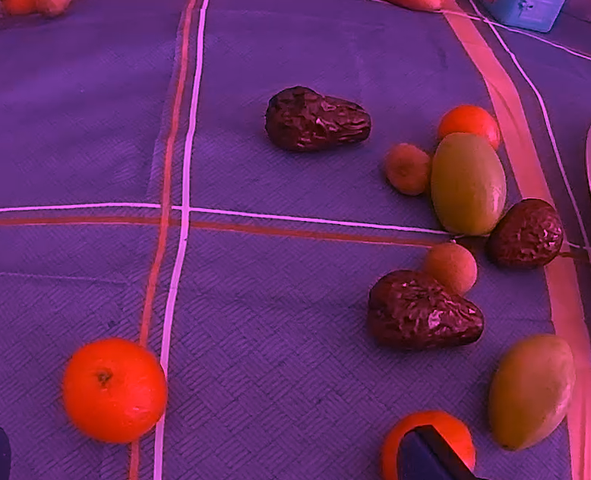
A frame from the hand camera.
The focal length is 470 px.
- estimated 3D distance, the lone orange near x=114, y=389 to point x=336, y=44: 255 mm
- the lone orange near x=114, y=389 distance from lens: 142 mm
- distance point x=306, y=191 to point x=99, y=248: 103 mm
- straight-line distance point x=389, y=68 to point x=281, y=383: 211 mm
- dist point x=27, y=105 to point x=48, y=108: 16 mm
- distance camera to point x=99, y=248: 201 mm
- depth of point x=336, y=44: 296 mm
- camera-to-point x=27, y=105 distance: 245 mm
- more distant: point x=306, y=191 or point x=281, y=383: point x=306, y=191
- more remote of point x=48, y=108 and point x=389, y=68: point x=389, y=68
